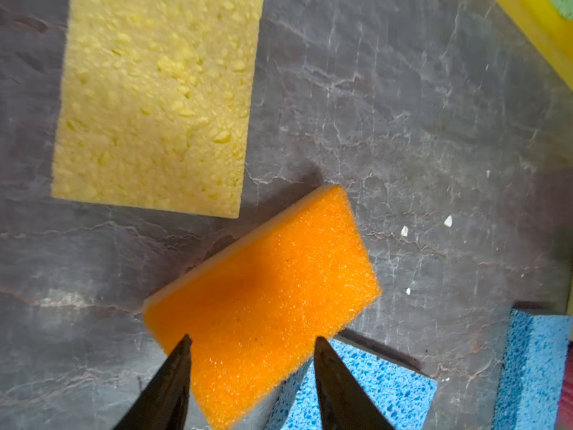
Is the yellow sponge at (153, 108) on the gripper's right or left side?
Left

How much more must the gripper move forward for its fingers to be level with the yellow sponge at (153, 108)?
4.9 cm

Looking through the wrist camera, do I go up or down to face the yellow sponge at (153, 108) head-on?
Up

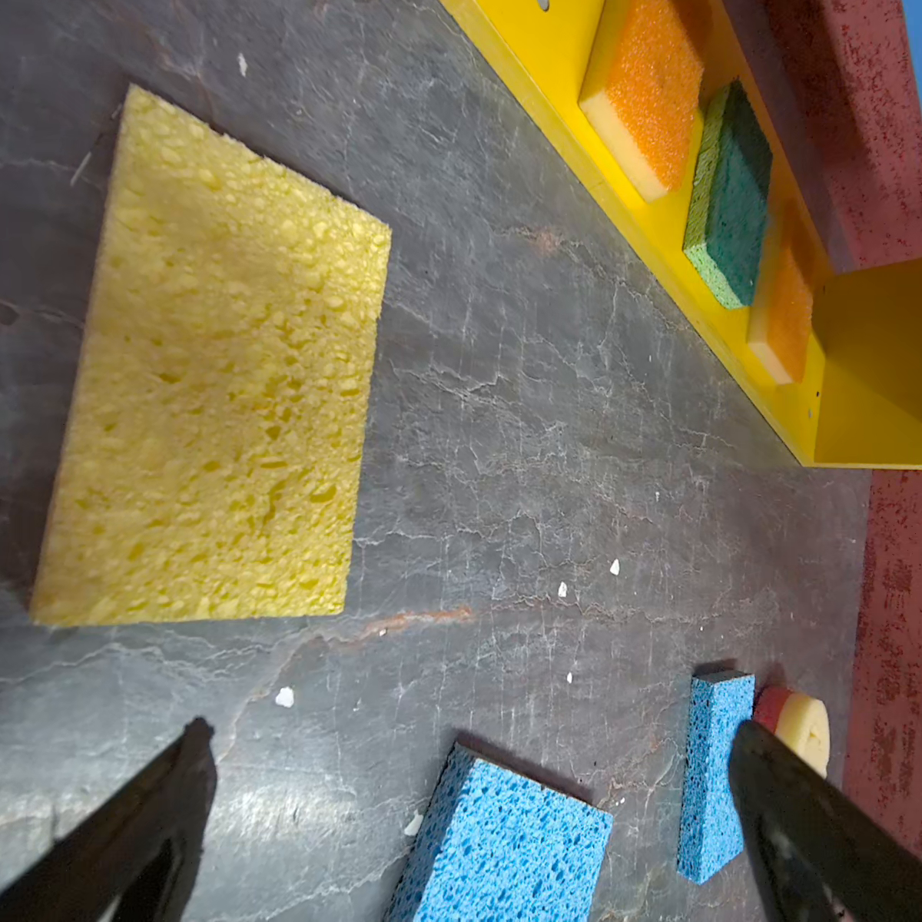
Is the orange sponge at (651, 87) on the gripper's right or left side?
Right

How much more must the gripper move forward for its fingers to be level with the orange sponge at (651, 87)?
24.0 cm

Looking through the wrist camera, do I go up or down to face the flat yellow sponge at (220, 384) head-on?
Up

